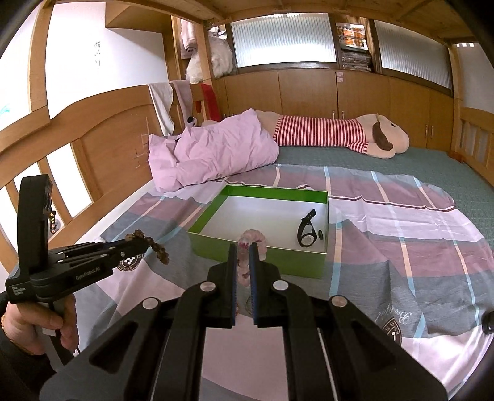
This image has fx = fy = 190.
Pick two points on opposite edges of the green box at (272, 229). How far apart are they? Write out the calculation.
Actual size: about 29.7 cm
Edges: (195, 221), (327, 235)
Size in pixels = sqrt((327 - 195)^2 + (235 - 221)^2) = 133 px
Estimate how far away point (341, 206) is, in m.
0.49
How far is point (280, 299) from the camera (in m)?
0.07
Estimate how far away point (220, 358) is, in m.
0.21
